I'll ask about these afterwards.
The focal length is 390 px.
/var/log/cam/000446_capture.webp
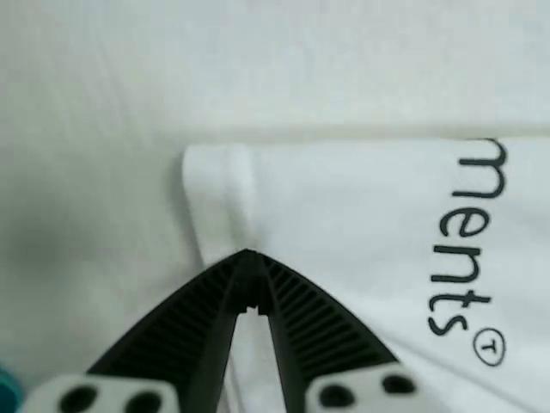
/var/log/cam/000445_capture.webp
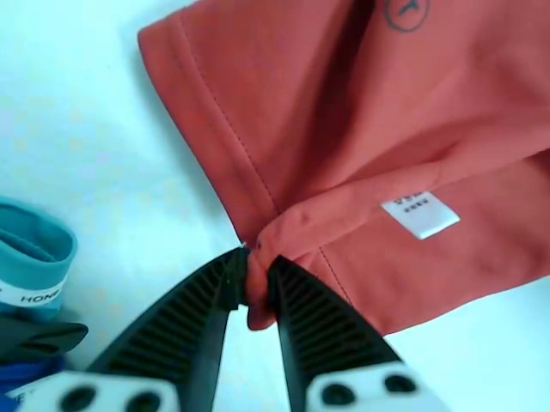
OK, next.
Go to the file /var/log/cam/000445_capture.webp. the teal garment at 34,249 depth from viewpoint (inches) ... 6.2
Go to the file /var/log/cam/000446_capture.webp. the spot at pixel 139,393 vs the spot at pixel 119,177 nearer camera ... spot at pixel 139,393
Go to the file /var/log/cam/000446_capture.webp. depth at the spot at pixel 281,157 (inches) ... 4.3
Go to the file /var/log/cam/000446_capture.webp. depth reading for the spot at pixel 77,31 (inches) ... 3.6
